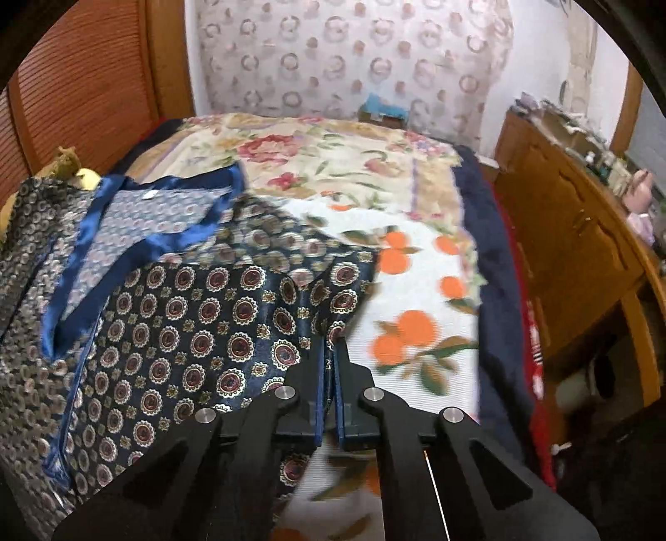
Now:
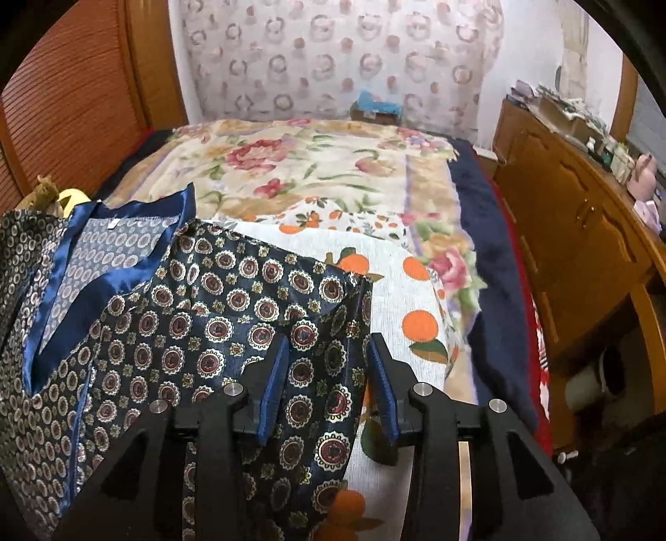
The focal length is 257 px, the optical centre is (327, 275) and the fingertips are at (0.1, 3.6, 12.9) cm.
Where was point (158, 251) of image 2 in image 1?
[212, 217]
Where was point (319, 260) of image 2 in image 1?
[369, 232]
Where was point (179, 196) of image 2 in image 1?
[227, 171]
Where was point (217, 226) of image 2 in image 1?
[268, 201]
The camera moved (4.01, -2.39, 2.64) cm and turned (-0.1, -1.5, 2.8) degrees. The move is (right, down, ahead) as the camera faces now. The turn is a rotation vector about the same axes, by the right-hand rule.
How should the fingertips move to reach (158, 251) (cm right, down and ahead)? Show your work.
Same point in image 1: (212, 217)
Lens distortion: too large to triangulate
Estimated depth ≈ 15.6 cm
Right of the camera ≈ -12.2 cm
Down from the camera ≈ -1.8 cm
From the fingertips = (right, down, depth) - fingertips = (-12.2, -1.8, 15.6) - (0.1, 3.6, 12.9) = (-12.3, -5.4, 2.7) cm
Between the fingers? no
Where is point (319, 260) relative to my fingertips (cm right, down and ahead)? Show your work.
Same point in image 1: (369, 232)
Lens distortion: small
Without the rotation = (369, 232) rotated by (0.1, 1.5, -2.8) degrees = (374, 229)
Shift in x = 374 - 319 = 55 px
Pixels from centre = 374 - 327 = 47 px
Depth = (focal length × move right - pixels from centre × move ahead) / shift = (257 × 4.01 - 47 × 2.64) / 55 = (1030.57 - 124.08) / 55 = 906.49 / 55 = 16.5 cm
Right of the camera = (x - centre x) × depth / focal length = (319 - 327) × 16.5 / 257 = -0.5 cm
Down from the camera = (y - centre y) × depth / focal length = (260 - 275) × 16.5 / 257 = -1.0 cm
From the fingertips = (right, down, depth) - fingertips = (-0.5, -1.0, 16.5) - (0.1, 3.6, 12.9) = (-0.6, -4.6, 3.6) cm
Between the fingers? no
